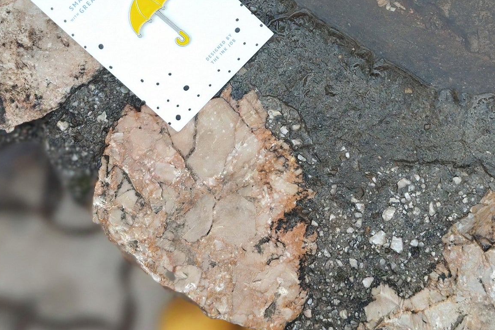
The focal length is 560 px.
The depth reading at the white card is 9.4 in.
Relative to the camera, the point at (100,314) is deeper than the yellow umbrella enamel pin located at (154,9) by 2.9 in.
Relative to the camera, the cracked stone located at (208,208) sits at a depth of 9.2 in.
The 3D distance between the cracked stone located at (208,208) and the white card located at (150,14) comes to 3.4 in.
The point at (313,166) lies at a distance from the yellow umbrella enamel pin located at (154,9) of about 3.7 in.
